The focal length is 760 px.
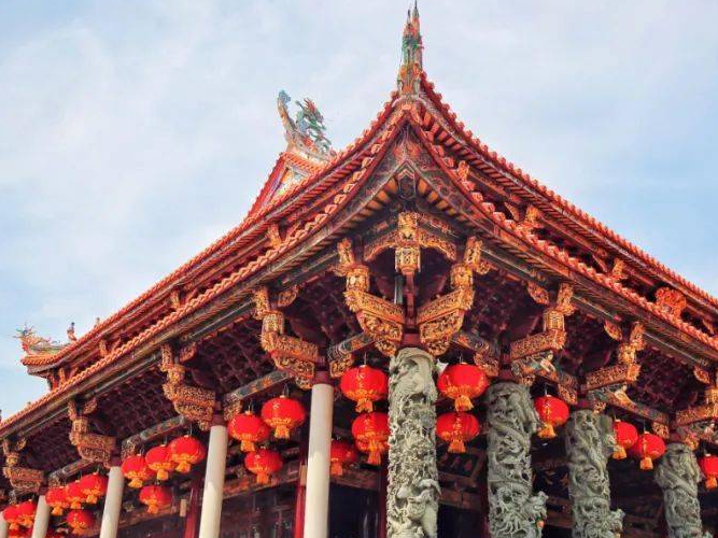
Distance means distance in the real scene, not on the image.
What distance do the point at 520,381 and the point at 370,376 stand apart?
2159 mm

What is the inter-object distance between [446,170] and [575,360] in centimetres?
466

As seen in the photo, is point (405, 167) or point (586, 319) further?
point (586, 319)

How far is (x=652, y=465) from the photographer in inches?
531

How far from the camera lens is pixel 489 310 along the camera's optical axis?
35.6ft

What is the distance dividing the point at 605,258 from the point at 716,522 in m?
10.6

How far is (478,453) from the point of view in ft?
45.7

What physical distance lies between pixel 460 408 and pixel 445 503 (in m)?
4.00

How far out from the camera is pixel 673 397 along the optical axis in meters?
13.3

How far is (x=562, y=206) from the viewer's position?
11.9 meters

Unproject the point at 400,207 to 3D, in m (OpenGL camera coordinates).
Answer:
(0.51, 0.74, -9.19)

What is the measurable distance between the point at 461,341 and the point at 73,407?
29.5ft

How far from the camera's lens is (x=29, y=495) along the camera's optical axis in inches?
783

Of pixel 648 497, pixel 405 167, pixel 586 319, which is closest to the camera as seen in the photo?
pixel 405 167

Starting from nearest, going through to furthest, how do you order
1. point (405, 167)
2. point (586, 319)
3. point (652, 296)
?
1. point (405, 167)
2. point (586, 319)
3. point (652, 296)

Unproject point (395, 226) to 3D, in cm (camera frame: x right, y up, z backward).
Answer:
(45, 51, -929)

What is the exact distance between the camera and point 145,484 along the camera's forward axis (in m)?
16.6

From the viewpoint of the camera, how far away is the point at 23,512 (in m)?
18.7

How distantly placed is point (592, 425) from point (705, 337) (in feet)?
8.32

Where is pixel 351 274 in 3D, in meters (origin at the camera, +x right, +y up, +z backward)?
(-0.08, -0.08, -9.52)

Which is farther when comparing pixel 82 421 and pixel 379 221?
pixel 82 421

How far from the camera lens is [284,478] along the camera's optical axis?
1387cm

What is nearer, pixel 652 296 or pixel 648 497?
pixel 652 296
